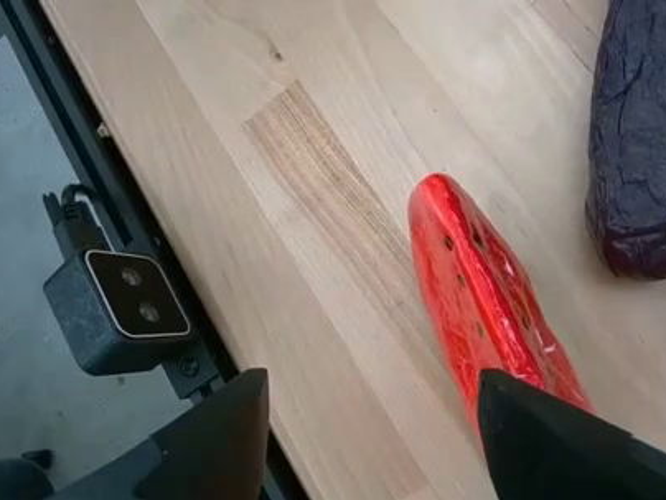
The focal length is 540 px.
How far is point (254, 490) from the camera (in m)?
0.09
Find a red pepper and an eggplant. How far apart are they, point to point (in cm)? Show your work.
Red pepper: at (495, 335), depth ≈ 15.4 cm
Eggplant: at (647, 132), depth ≈ 17.0 cm
Gap in the image plane ≈ 8.3 cm
Depth gap = 17.0 - 15.4 = 1.6 cm
Distance = sqrt(gap in the image plane^2 + depth gap^2) = sqrt(8.3^2 + 1.6^2) = 8.5 cm
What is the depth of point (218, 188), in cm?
26.0
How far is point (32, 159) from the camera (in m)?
1.44
